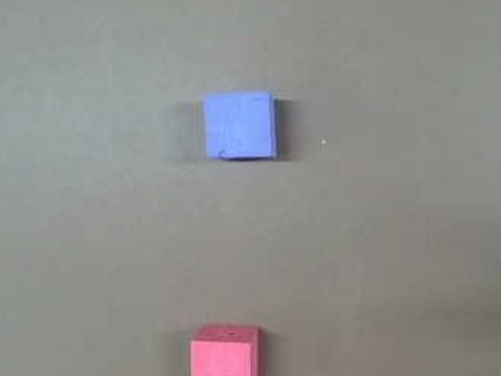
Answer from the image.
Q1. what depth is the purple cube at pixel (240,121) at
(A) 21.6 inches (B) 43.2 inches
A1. (A) 21.6 inches

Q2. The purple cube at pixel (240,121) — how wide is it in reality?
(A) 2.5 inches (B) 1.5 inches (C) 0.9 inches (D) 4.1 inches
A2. (A) 2.5 inches

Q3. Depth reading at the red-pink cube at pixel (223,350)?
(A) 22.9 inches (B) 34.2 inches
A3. (A) 22.9 inches

